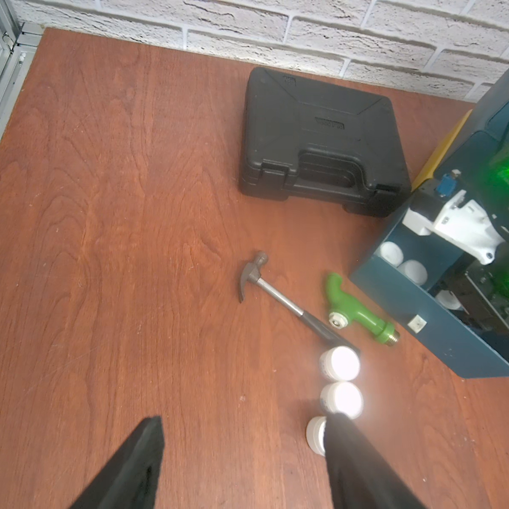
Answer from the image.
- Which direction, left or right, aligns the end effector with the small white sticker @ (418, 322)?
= right
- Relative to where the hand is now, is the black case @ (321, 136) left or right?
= right
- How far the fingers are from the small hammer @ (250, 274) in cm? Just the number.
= 25.5
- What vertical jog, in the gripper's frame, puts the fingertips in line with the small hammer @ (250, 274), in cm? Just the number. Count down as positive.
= 8.3
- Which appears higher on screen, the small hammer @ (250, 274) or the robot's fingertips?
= the small hammer @ (250, 274)
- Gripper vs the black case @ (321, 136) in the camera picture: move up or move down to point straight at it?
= up
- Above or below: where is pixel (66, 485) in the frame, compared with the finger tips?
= below
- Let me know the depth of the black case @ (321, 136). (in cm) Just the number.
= 38.8
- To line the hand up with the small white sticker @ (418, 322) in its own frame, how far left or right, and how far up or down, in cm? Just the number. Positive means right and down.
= 20.7, 12.9
